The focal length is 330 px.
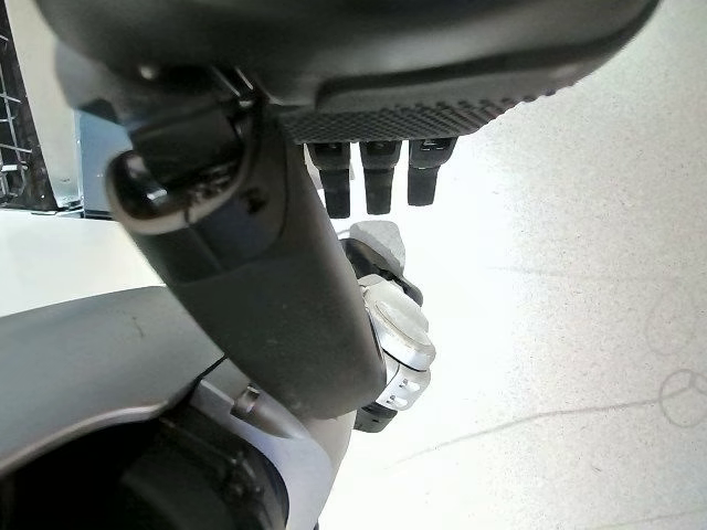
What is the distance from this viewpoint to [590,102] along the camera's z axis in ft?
1.927

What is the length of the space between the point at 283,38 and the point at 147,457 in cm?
11.4

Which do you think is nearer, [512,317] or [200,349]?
[200,349]

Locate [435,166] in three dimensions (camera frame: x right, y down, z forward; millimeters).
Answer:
(35, -48, 144)

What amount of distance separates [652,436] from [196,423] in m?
0.805

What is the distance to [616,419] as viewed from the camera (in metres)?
0.608

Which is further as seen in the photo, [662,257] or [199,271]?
[662,257]

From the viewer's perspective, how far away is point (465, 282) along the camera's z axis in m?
0.626

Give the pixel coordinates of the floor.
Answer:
(574, 288)

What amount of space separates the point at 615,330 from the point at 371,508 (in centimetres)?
58.0

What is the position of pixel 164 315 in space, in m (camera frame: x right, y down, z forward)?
(-0.080, 0.016, 0.141)

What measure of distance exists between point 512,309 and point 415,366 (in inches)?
15.93

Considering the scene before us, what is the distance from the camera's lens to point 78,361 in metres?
0.103

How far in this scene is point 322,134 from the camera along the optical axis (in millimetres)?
82

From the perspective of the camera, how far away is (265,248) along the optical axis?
0.210 ft

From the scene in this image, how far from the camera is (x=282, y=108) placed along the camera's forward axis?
0.061 metres

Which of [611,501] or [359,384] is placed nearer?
[359,384]

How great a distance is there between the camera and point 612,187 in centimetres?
58.7
